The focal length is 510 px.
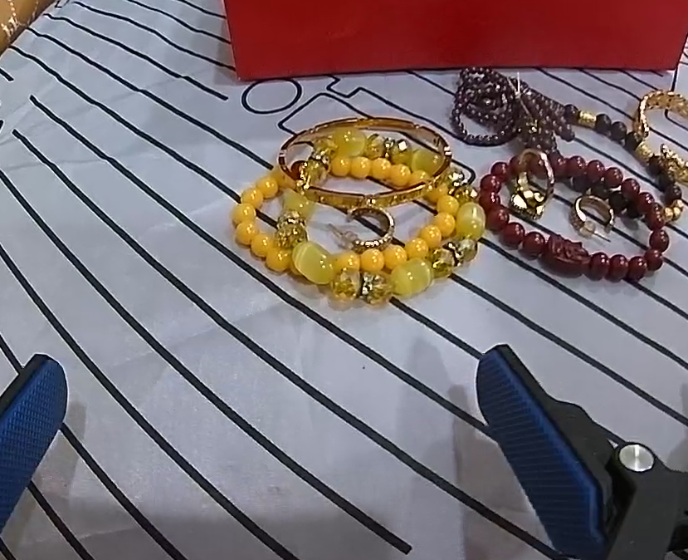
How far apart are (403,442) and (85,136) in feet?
0.56

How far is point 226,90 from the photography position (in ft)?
0.68

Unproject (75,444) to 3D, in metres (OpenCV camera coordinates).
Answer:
(-0.070, 0.047, 0.120)

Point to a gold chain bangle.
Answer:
(686, 152)

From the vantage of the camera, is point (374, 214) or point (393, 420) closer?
point (393, 420)

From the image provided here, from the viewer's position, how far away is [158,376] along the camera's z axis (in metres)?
0.13

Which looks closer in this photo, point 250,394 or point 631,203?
point 250,394

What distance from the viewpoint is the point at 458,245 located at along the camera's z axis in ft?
0.52

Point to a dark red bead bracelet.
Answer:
(583,218)

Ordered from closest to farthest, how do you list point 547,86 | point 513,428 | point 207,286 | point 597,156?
point 513,428
point 207,286
point 597,156
point 547,86

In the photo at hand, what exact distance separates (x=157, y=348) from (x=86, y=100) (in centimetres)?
13.8

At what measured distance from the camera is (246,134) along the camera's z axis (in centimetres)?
19.0

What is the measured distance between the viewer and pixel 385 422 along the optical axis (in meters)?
0.13

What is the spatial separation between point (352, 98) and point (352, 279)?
92 millimetres

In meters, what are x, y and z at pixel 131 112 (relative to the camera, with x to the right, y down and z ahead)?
(-0.091, -0.071, 0.198)

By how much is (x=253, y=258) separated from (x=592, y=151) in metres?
0.14

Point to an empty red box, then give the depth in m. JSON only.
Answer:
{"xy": [450, 15], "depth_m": 0.190}

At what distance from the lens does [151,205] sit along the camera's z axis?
168mm

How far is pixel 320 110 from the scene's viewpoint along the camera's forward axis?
0.652 ft

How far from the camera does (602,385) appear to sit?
13.5cm

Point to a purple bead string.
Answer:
(508, 110)
